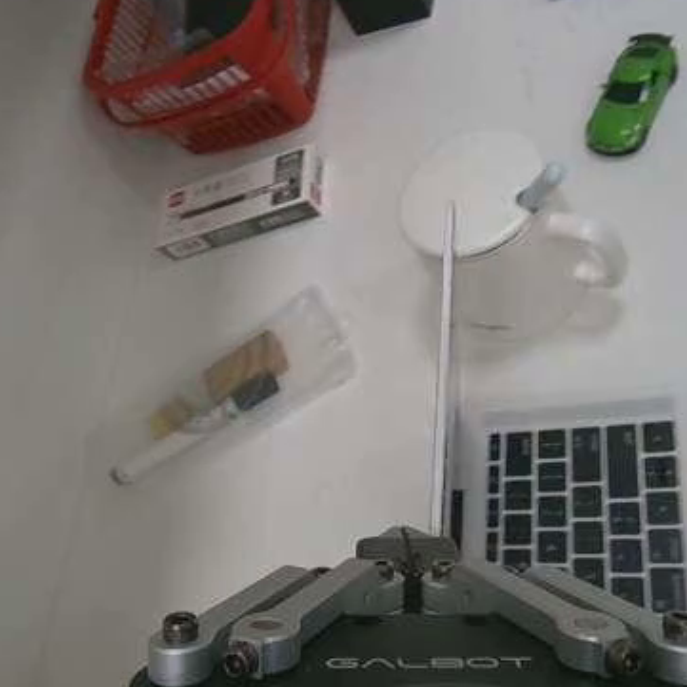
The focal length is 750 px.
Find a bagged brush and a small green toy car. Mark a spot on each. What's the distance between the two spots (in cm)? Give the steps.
Bagged brush: pixel (231, 385), depth ≈ 52.8 cm
Small green toy car: pixel (632, 94), depth ≈ 46.8 cm
Offset in the image plane ≈ 32.1 cm
Depth offset = 52.8 - 46.8 = 6.0 cm
Straight-line distance = √(offset in the image plane² + depth offset²) = √(32.1² + 6.0²) = 32.7 cm
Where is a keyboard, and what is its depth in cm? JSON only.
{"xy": [575, 499], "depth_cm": 39.2}
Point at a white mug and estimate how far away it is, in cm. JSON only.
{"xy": [488, 254], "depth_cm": 38.3}
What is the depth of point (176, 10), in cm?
68.6
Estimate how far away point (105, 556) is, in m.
0.535
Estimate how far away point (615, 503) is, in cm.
38.2
